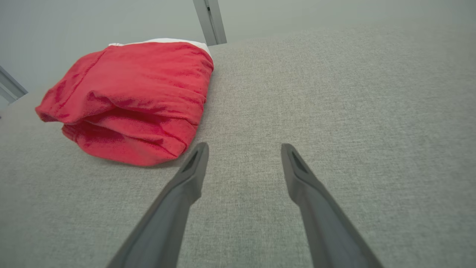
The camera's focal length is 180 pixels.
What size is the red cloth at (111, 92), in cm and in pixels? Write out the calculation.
True size ≈ 15.6 cm
Endpoints: (60, 80), (202, 113)
Size in pixels = sqrt((202 - 60)^2 + (113 - 80)^2) = 146 px
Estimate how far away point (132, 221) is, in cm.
14.3
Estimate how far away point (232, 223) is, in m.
0.128
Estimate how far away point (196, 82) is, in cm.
20.3
